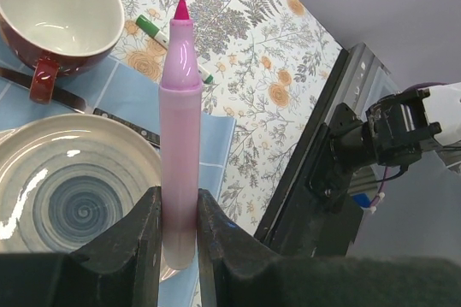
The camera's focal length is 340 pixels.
### Which way would a fan aimed from the brown mug at the pink pen at (180,90) push the air, right or left as seen by the camera?
right

### Sweeping the brown mug farther from the green-ended pen at (150,28): fingers go on which side of the brown mug, left or right, in the camera view?
right

### Is the green-ended pen at (150,28) neither left of the centre nor in the exact middle of the photo?
no

